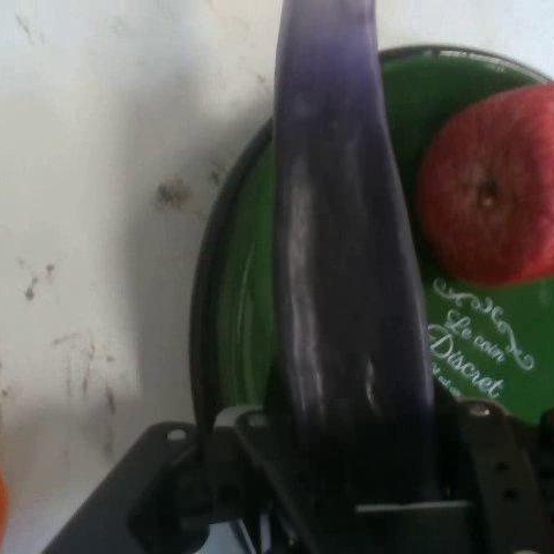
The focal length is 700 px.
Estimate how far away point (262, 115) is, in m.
0.256
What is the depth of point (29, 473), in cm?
20.4
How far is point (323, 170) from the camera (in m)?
0.162
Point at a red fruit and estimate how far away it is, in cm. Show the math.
Location: (501, 184)
Edge pixels: (501, 92), (501, 285)
Apparent size = 285 - 92 = 193 px
Actual size ≈ 5.9 cm
Depth = focal length × actual size / apparent size = 700 × 5.9 / 193 = 21.4 cm
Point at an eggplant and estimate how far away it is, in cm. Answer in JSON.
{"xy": [344, 289], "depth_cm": 15.7}
